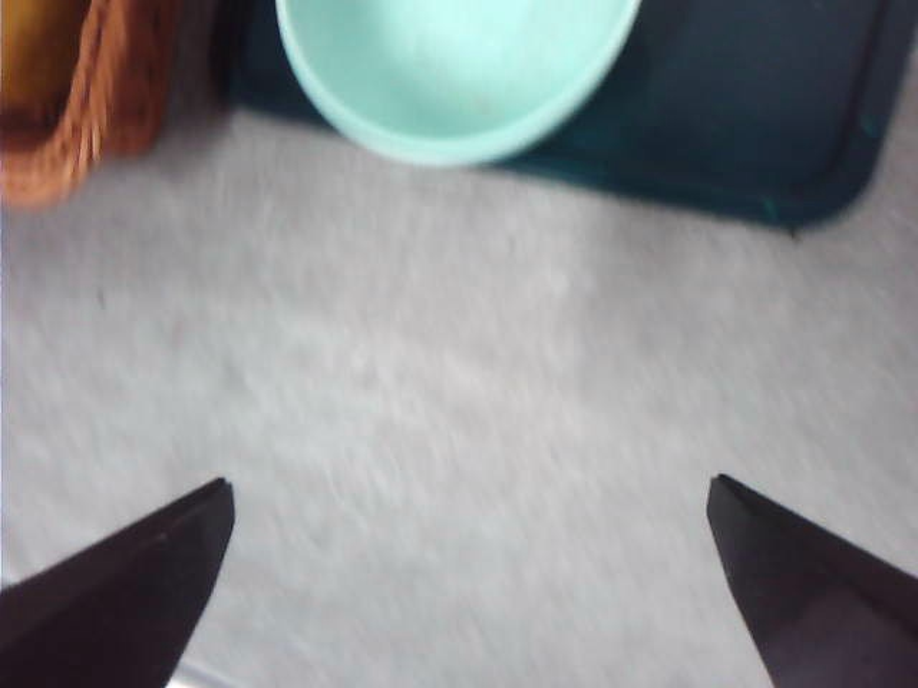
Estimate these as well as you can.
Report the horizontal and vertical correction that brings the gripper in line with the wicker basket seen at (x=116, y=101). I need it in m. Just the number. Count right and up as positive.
-0.131, 0.069
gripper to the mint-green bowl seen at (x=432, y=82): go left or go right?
left
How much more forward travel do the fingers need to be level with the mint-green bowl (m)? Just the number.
0.171
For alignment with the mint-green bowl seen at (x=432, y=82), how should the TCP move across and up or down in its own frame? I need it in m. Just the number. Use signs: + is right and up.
-0.016, 0.075
